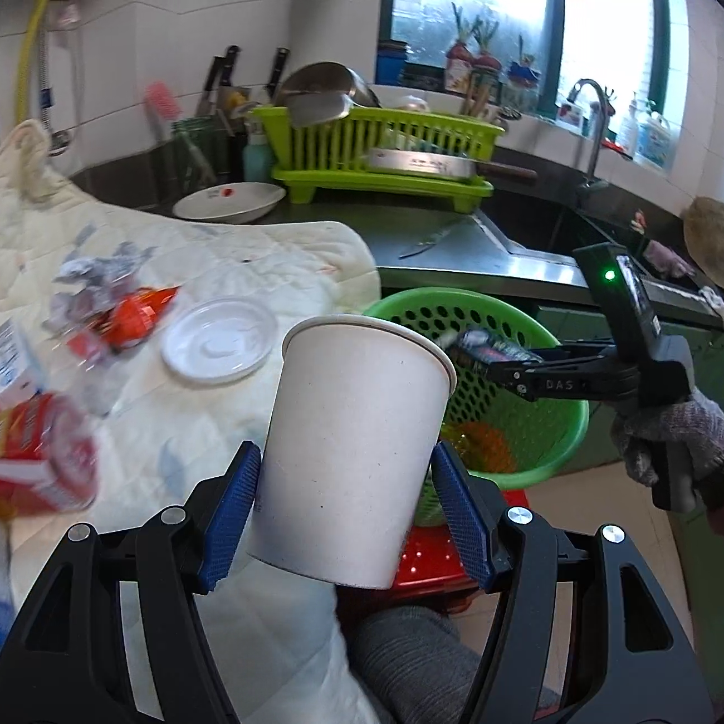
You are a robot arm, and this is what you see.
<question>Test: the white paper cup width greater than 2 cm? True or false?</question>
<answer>True</answer>
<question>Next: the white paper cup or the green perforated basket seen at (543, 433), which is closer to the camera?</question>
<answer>white paper cup</answer>
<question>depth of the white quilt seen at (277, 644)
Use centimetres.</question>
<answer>12.8</answer>
